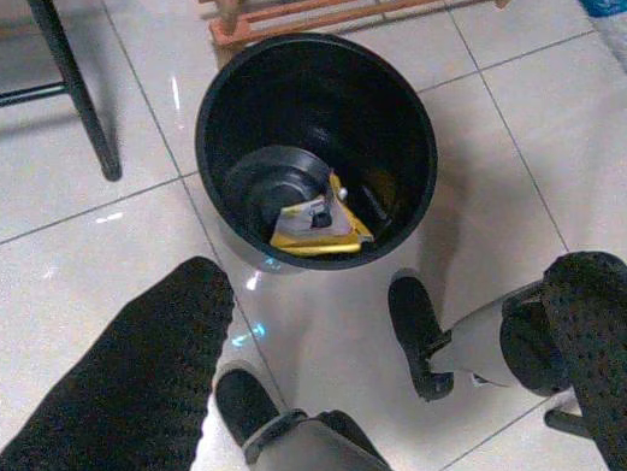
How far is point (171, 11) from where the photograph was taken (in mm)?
730

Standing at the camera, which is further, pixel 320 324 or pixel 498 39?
pixel 498 39

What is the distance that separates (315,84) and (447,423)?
50.7cm

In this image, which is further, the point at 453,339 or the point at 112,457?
the point at 453,339

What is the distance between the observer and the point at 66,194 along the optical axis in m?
0.658

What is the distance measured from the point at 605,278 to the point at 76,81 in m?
0.561

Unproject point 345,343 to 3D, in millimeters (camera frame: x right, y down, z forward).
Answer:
(47, 155, 694)

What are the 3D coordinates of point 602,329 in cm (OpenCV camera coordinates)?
(4.9, 1.6, 7.9)

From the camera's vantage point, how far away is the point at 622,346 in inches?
2.87

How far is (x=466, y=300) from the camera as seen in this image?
0.747 meters

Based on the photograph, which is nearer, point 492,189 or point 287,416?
point 287,416

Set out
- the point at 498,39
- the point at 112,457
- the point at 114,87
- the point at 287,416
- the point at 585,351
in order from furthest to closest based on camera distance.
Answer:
the point at 498,39, the point at 114,87, the point at 287,416, the point at 585,351, the point at 112,457

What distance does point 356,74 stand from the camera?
1.840ft

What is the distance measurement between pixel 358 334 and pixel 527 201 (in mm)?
376

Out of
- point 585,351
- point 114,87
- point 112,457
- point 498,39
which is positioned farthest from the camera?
point 498,39

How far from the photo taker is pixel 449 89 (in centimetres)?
81.6

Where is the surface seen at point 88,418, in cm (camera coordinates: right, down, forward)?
(-2.8, 2.3, 6.1)

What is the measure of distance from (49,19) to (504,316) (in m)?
0.500

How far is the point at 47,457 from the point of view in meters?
0.057

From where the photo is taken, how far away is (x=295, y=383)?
67.0 cm

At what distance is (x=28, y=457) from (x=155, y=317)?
0.026 metres

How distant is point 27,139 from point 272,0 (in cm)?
40.4

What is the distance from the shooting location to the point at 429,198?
0.524 meters
